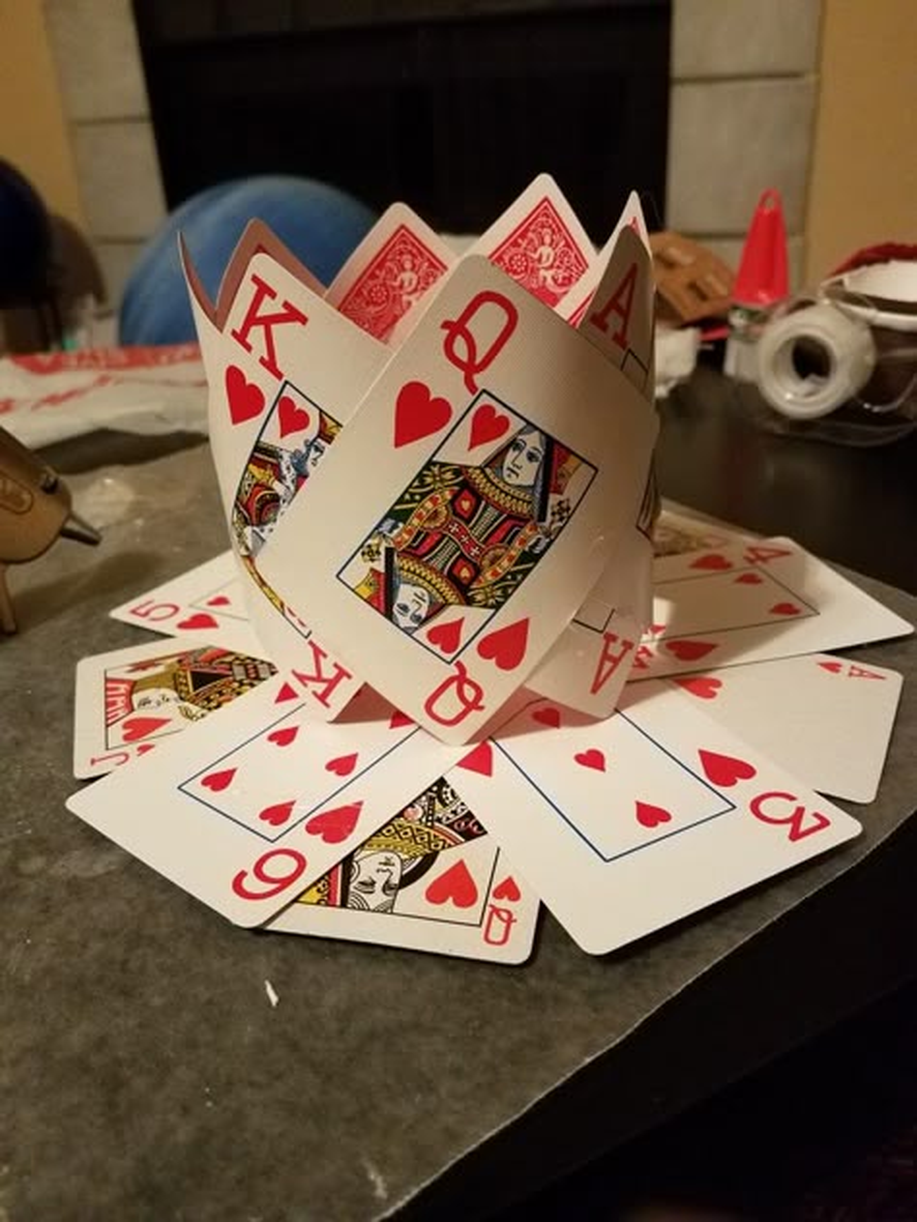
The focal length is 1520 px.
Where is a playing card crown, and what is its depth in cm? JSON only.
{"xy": [430, 449], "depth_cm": 32.0}
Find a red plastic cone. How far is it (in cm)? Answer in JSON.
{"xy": [765, 256], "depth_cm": 65.5}
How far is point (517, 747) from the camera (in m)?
0.356
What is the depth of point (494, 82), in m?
0.975
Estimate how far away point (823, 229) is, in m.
0.862
